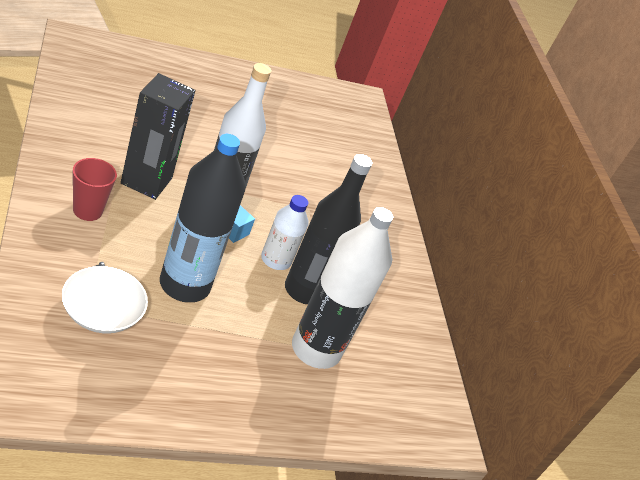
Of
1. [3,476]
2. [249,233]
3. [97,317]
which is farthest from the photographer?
[3,476]

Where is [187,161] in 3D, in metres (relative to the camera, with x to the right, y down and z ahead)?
(-0.256, -0.152, 1.673)

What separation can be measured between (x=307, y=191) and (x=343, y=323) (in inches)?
17.91

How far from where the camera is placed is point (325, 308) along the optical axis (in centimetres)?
132.5

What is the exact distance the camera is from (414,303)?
5.221 ft

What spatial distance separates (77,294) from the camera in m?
1.35

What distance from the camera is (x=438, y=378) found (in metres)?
1.48

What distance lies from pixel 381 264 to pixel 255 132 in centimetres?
36.8

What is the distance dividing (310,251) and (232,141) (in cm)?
26.7

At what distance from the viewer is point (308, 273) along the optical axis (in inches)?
57.26

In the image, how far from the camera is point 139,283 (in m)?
1.37

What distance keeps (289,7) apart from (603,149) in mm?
2023

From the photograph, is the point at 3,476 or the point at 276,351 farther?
the point at 3,476

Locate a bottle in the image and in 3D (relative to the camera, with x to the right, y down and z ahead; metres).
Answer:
[204,223], at (-0.174, -0.025, 1.299)

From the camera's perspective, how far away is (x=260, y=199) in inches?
65.39

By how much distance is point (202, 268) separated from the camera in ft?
4.49

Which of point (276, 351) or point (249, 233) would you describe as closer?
point (276, 351)

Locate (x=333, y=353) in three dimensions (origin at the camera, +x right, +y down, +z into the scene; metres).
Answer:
(0.022, 0.182, 1.387)
